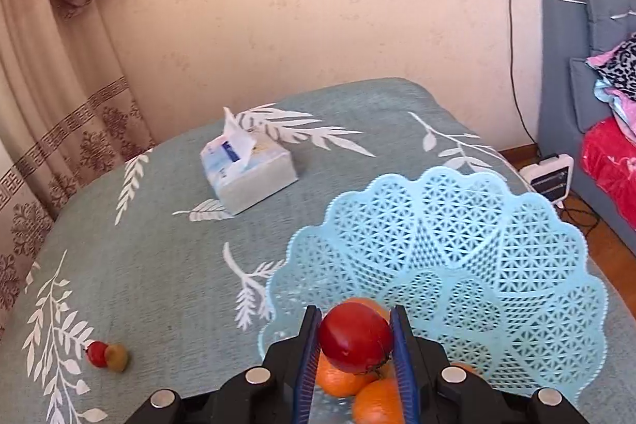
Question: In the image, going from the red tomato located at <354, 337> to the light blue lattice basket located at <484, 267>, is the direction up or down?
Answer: up

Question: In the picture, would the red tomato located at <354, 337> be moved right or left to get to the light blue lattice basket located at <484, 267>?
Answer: right

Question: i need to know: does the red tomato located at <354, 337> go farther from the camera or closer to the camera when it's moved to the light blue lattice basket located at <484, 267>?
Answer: farther

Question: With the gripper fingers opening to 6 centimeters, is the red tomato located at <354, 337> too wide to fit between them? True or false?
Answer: false

